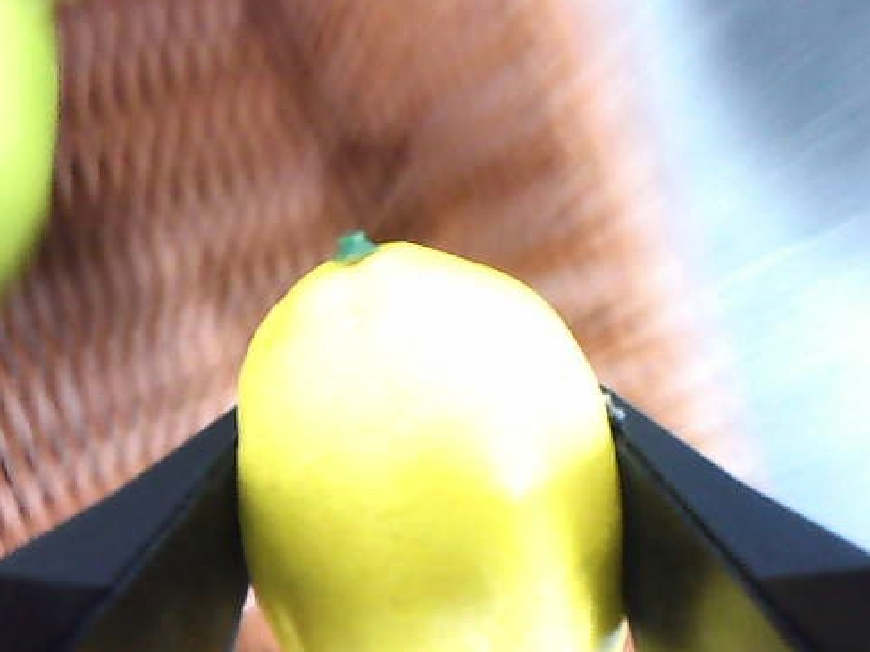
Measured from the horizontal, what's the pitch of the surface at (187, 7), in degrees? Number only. 5
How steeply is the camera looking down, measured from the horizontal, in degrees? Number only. 70
